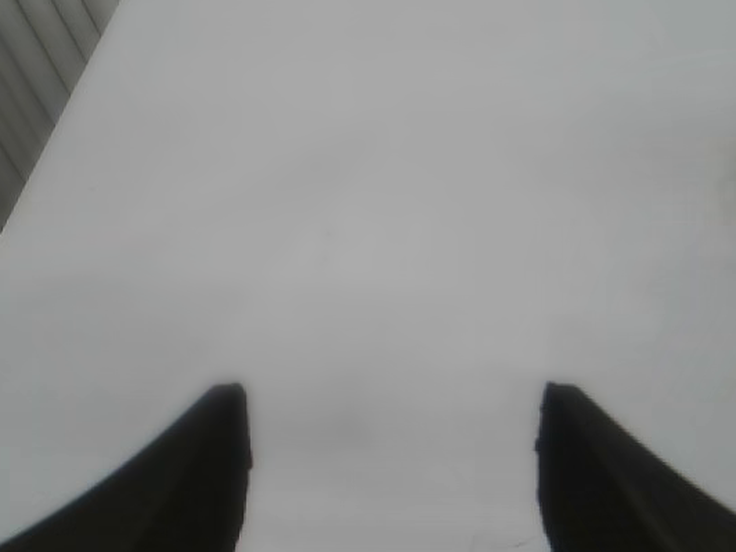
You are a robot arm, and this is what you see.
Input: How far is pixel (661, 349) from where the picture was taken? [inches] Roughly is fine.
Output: 16 inches
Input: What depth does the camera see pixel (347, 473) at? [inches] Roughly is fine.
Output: 15 inches
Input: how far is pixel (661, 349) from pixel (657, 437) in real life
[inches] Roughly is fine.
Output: 2 inches
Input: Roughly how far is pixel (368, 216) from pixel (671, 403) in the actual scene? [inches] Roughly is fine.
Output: 8 inches
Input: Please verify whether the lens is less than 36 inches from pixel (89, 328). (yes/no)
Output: yes
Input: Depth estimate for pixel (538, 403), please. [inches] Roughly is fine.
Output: 15 inches
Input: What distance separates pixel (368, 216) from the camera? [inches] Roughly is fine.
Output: 18 inches
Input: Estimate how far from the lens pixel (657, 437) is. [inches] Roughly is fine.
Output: 14 inches
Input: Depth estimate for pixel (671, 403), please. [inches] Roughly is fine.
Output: 15 inches
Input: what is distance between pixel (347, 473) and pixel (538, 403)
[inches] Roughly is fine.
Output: 4 inches
